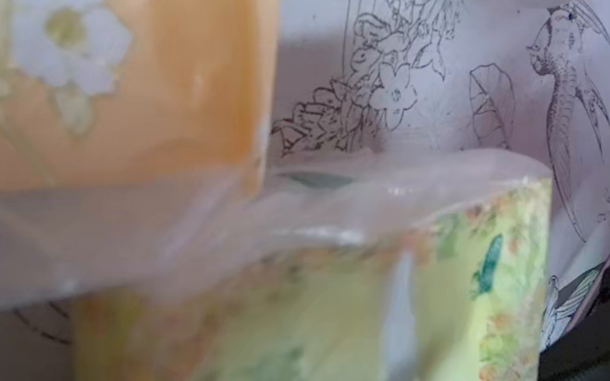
Q1. Relative to the camera, is pixel (271, 360) nearer than pixel (600, 151)?
A1. Yes.

Q2. depth check: pixel (569, 235) vs pixel (552, 98), which is farther
Reply in plain English.
A2. The more distant is pixel (569, 235).

Q3. Estimate how far from the lens pixel (386, 98) is. In inches, please. Reply in plain English.
A3. Looks like 5.9 inches.

